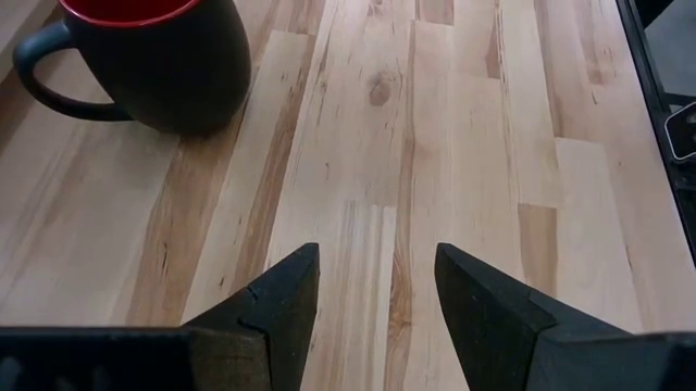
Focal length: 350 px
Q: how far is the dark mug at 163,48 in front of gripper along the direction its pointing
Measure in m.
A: 0.119
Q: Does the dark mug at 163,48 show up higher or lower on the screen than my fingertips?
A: higher
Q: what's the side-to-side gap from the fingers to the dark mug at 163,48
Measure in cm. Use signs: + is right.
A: -11.7
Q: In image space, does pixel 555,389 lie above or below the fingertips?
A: below
